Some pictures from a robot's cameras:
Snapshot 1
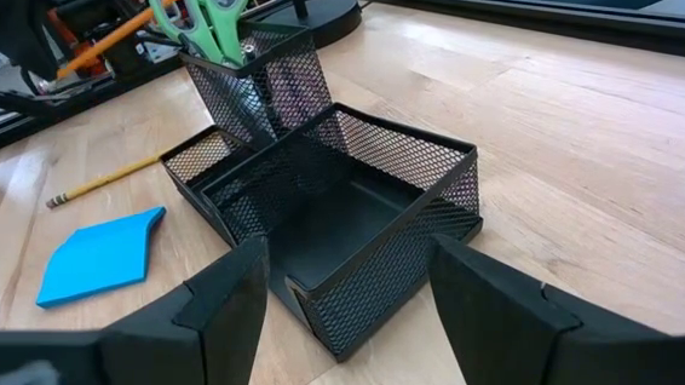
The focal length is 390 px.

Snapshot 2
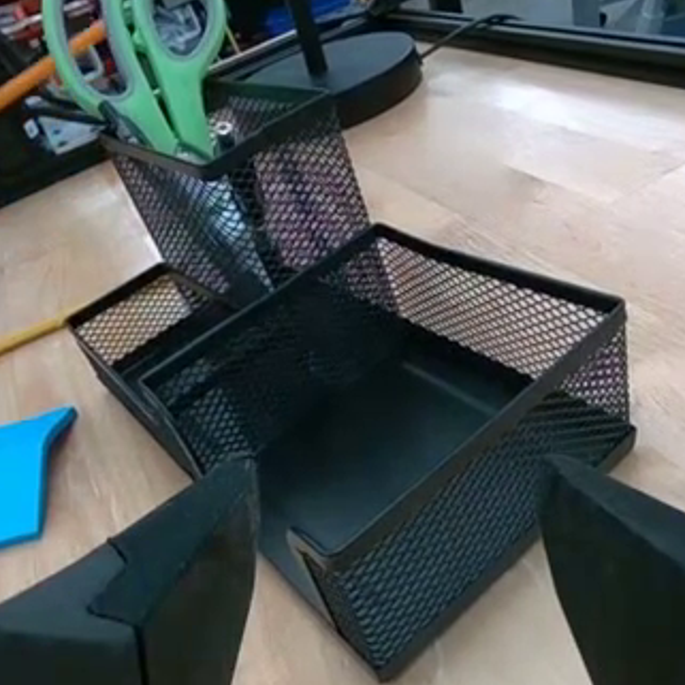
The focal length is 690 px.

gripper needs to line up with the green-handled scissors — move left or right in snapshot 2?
left
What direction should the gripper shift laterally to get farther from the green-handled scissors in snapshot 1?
right
